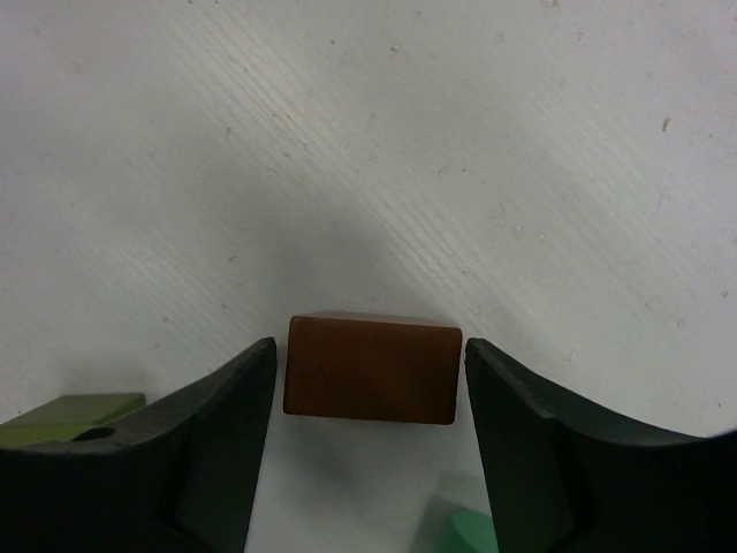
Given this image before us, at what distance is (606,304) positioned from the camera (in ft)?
0.517

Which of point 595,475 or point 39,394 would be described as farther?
point 39,394

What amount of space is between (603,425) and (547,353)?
0.086 meters

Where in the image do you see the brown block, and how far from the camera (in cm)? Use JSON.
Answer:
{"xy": [371, 371], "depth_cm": 13.2}

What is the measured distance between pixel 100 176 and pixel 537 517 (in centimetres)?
16.4

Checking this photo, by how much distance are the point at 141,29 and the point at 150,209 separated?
0.061m

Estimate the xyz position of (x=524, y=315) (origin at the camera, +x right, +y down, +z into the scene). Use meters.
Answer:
(0.051, 0.011, 0.157)

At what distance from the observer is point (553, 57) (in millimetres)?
155

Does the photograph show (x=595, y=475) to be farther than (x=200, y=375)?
No

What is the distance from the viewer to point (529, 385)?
0.325ft

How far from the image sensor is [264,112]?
15.4 centimetres

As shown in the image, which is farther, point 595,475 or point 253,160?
point 253,160

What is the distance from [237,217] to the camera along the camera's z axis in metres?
0.154

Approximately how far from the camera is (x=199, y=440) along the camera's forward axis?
0.082 metres

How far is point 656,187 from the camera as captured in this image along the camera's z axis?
0.157 meters

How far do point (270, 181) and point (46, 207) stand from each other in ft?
0.253

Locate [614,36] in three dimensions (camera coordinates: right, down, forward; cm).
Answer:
(8.2, -8.6, 15.5)

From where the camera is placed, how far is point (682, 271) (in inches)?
6.21
